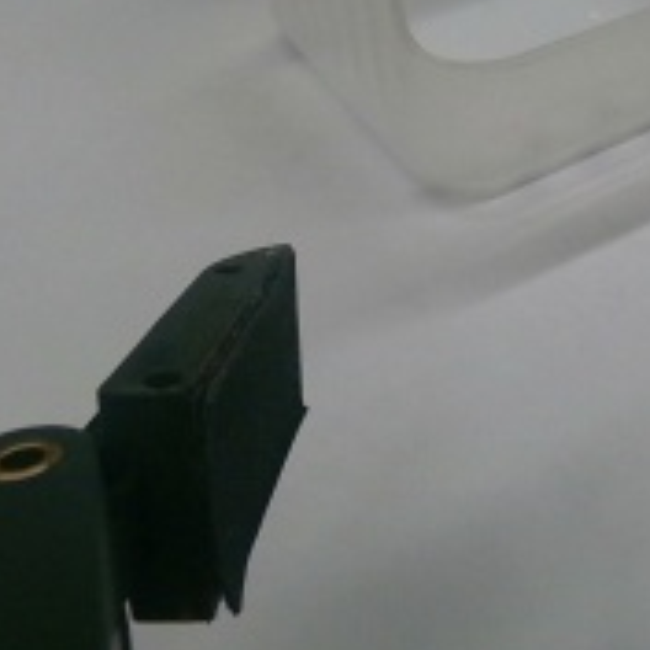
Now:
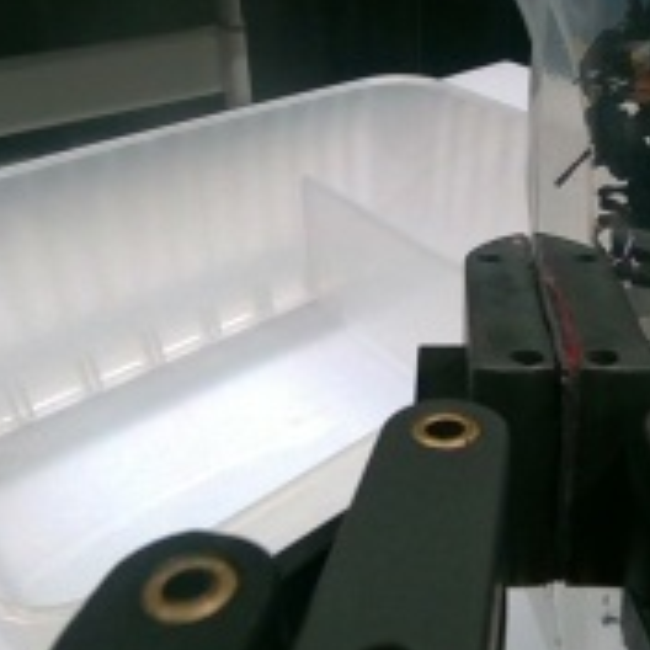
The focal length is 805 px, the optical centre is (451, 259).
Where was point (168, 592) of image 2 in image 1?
on the gripper
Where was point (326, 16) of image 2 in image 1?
out of view
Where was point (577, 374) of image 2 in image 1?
on the gripper
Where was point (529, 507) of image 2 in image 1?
on the gripper
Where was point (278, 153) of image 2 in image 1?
out of view
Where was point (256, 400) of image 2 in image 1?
[551, 5]
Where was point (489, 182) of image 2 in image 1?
out of view
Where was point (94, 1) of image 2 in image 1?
out of view
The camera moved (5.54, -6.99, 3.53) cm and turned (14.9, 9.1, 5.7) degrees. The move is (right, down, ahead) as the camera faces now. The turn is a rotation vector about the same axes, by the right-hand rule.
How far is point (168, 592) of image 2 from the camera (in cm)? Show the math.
In image 1: it moves with the camera, so can't triangulate
Depth ≈ 5.6 cm
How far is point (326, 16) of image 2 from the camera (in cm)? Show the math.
In image 1: out of view, so can't triangulate
Depth ≈ 187.0 cm
